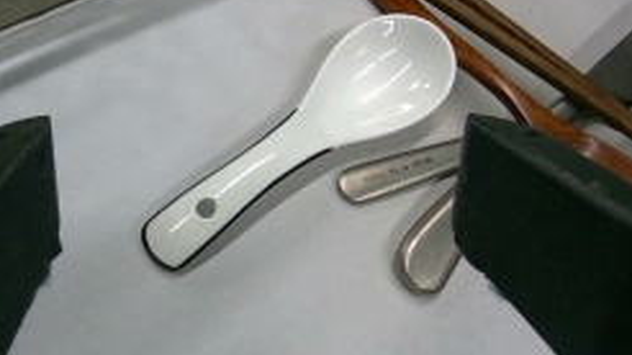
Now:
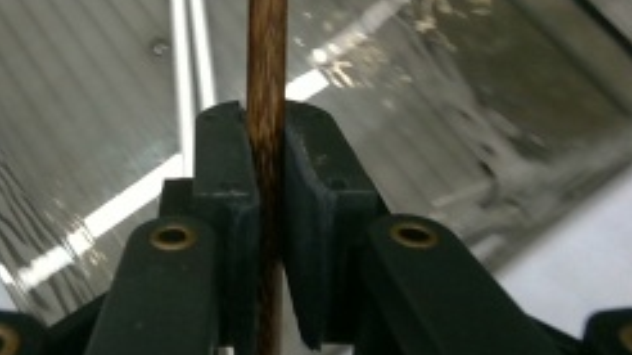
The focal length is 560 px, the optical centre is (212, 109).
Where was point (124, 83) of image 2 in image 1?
out of view
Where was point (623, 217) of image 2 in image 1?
[243, 8]
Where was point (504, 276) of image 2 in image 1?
[124, 38]
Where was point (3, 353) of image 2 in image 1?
on the gripper
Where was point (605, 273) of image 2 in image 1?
[220, 45]
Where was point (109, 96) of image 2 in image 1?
out of view
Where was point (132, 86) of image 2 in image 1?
out of view
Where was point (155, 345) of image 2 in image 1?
on the gripper
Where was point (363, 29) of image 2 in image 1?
out of view
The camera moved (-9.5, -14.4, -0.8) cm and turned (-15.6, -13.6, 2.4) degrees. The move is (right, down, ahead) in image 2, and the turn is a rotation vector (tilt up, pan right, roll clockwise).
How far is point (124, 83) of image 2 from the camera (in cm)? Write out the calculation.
In image 1: out of view, so can't triangulate
Estimated depth: about 23.0 cm
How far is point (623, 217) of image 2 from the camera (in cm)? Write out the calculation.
In image 1: (243, 8)
Lens distortion: small
Without the rotation = (243, 8) rotated by (15.6, 13.6, -2.4) degrees = (383, -176)
Shift in y = -176 - 217 = -393 px
Pixels from centre = -176 - 109 = -285 px
Depth = (focal length * move down - pixels from centre * move ahead) / shift = (560 * (-14.4) - (-285) * (-0.8)) / (-393) = (-8064 - 228) / (-393) = -8292 / (-393) = 21.1 cm
